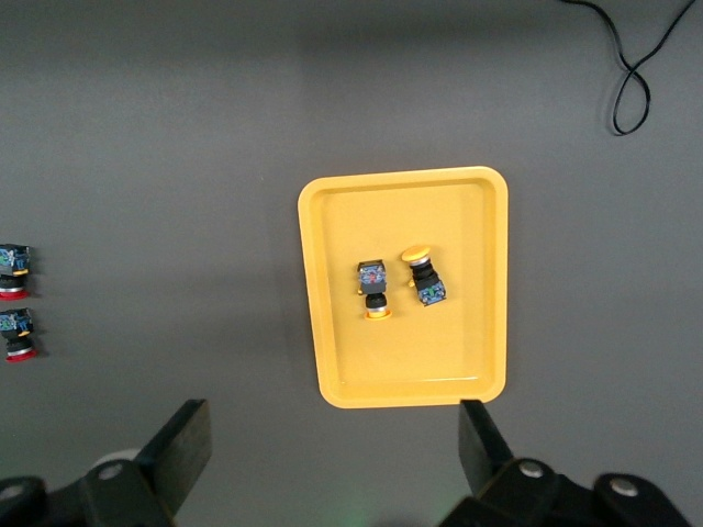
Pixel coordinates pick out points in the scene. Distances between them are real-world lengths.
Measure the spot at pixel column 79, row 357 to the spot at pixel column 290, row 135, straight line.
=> approx. 48.4 cm
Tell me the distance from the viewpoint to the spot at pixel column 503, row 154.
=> approx. 54.4 cm
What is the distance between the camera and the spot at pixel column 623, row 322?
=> approx. 59.1 cm
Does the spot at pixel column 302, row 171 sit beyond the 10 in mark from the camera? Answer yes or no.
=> yes
